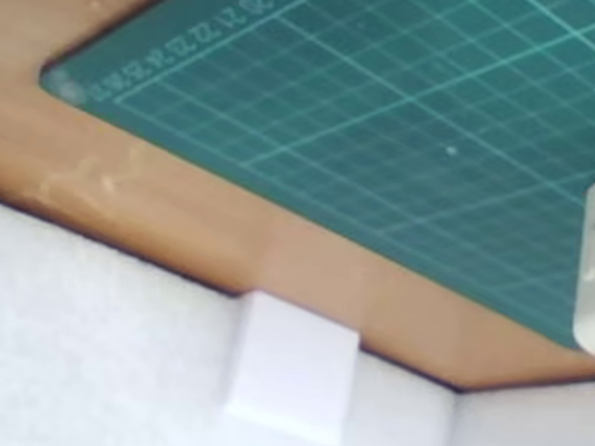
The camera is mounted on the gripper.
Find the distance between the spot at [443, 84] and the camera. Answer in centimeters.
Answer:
Its depth is about 34.9 centimeters.
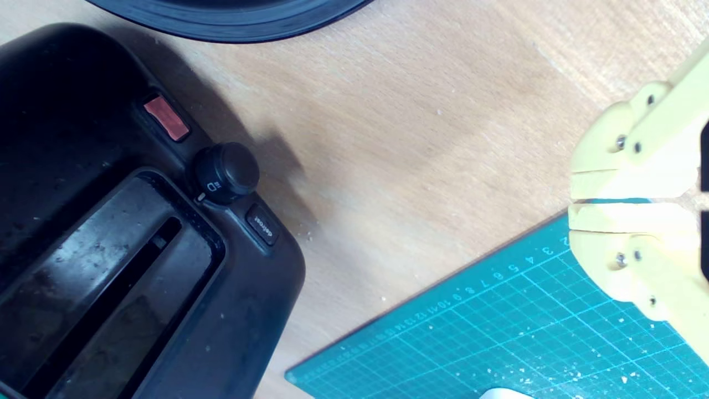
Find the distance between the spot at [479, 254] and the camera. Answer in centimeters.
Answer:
Its depth is about 30.4 centimeters.
